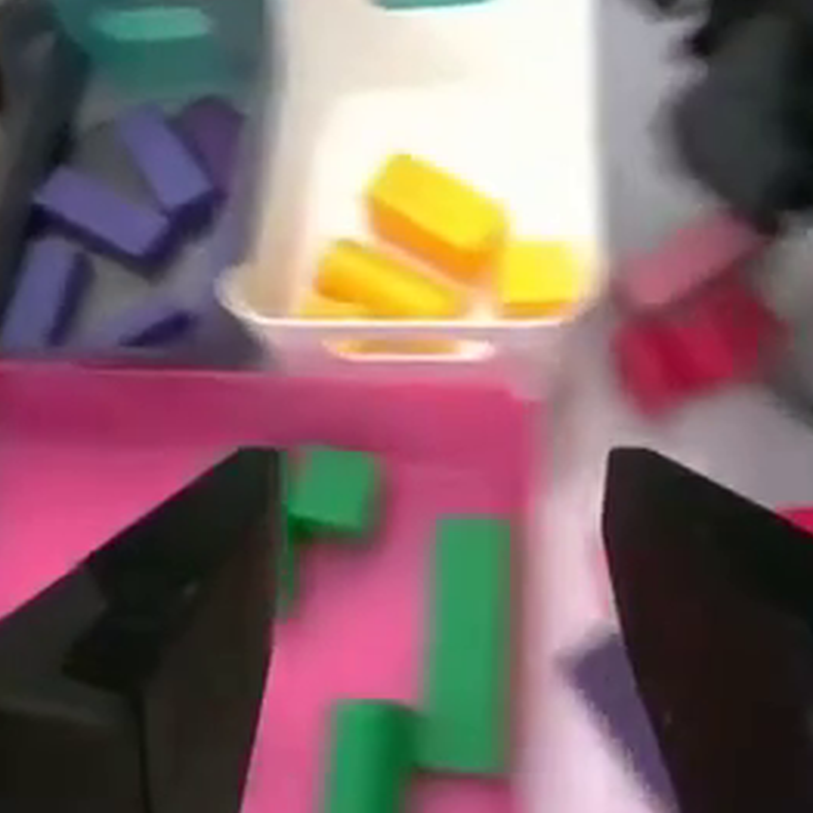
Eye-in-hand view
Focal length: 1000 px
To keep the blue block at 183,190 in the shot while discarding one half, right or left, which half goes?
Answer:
right
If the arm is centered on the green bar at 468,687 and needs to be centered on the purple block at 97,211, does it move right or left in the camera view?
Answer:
left
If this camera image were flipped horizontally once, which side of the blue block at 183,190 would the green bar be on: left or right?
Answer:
left
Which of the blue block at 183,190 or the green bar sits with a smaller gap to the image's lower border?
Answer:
the green bar
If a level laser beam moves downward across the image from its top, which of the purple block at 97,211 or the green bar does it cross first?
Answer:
the purple block
